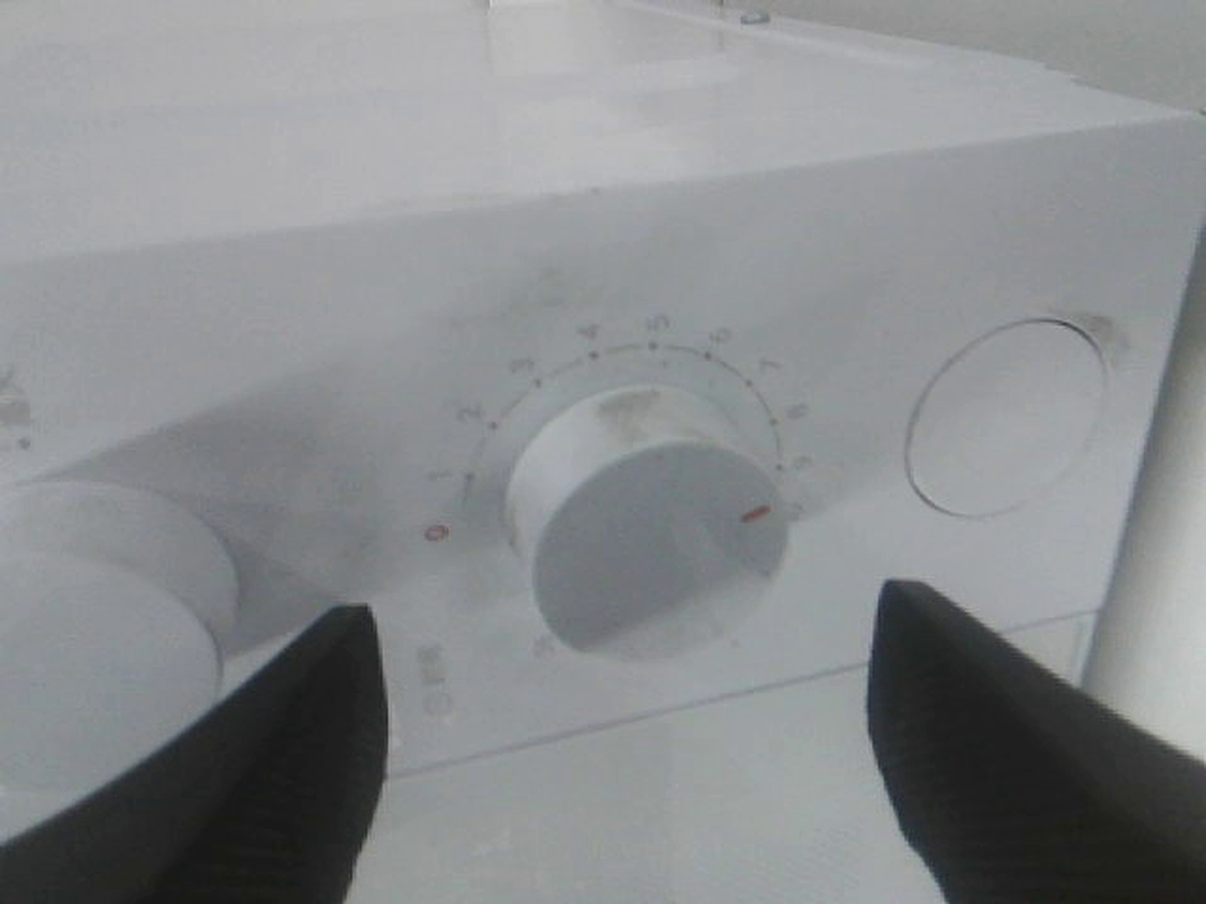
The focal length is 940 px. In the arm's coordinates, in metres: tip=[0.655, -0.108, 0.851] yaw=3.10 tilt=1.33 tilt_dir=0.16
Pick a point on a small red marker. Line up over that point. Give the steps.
Small red marker: at (756, 515)
Spot straight below the gripper: (928, 603)
Offset right in the image ≈ -0.010 m
Offset up in the image ≈ 0.013 m
Image right, in the arm's axes = (cos(yaw), sin(yaw)) = (cos(3.10), sin(3.10)) = (-0.999, 0.042)
Image up, in the arm's axes = (-sin(yaw), cos(yaw)) = (-0.042, -0.999)
Move = offset right × image right + offset up × image up = -0.010 × (-0.999, 0.042) + 0.013 × (-0.042, -0.999) = (0.009, -0.013) m
Goal = tip + move = (0.655, -0.108) + (0.009, -0.013) = (0.664, -0.121) m
Distance to move = √(0.009² + (-0.013)²) = 0.016 m
Lined up before the move (within 0.02 m)? 0.016 < 0.02, so yes
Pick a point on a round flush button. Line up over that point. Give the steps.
Round flush button: at (1007, 420)
Spot straight below the gripper: (928, 603)
Offset right in the image ≈ -0.023 m (measured in the arm's xy plane; from this camera angle, the point appears right of the landing spot)
Offset up in the image ≈ 0.012 m
Image right, in the arm's axes = (cos(yaw), sin(yaw)) = (cos(3.10), sin(3.10)) = (-0.999, 0.042)
Image up, in the arm's axes = (-sin(yaw), cos(yaw)) = (-0.042, -0.999)
Move = offset right × image right + offset up × image up = -0.023 × (-0.999, 0.042) + 0.012 × (-0.042, -0.999) = (0.022, -0.013) m
Goal = tip + move = (0.655, -0.108) + (0.022, -0.013) = (0.677, -0.121) m
Distance to move = √(0.022² + (-0.013)²) = 0.026 m
Lined up before the move (within 0.02 m)? 0.026 ≥ 0.02, so no
